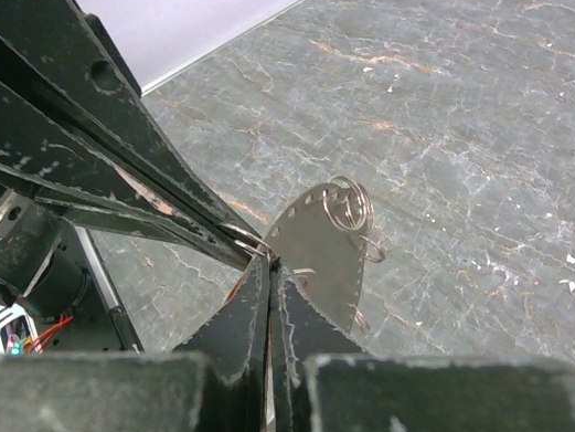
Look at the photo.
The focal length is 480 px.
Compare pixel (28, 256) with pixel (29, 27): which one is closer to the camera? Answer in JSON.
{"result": "pixel (29, 27)"}
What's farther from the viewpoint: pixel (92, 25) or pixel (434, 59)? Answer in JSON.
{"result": "pixel (434, 59)"}
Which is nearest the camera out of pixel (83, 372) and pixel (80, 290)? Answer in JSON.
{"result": "pixel (83, 372)"}
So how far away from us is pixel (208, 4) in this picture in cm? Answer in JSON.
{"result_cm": 70}
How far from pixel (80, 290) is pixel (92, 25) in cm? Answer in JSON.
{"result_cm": 37}
